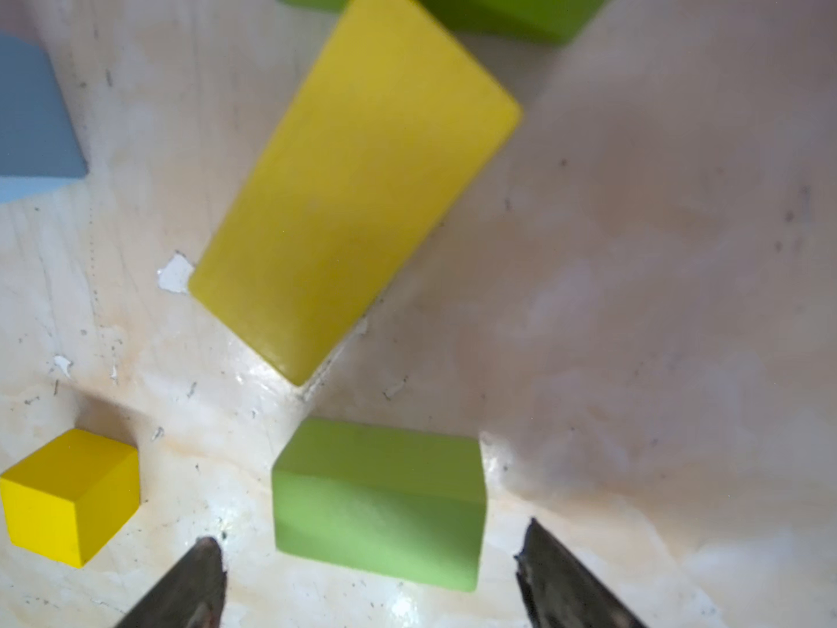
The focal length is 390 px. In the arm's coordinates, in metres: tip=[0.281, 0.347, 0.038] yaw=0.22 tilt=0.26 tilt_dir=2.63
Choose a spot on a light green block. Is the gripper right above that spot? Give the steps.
Light green block: pixel (380, 495)
Going straight down, the gripper lands at: (375, 557)
Gap right in the image ≈ 0.002 m
Gap up in the image ≈ 0.019 m
Image right, in the arm's axes = (cos(yaw), sin(yaw)) = (cos(0.22), sin(0.22)) = (0.976, 0.218)
Image up, in the arm's axes = (-sin(yaw), cos(yaw)) = (-0.218, 0.976)
Move = gap right * image right + gap up * image up = 0.002 * (0.976, 0.218) + 0.019 * (-0.218, 0.976) = (-0.002, 0.019) m
Goal = tip + move = (0.281, 0.347) + (-0.002, 0.019) = (0.279, 0.366) m
Distance to move = sqrt((-0.002)^2 + 0.019^2) = 0.019 m
Lined up (within 0.02 m)? 0.019 < 0.02, so yes
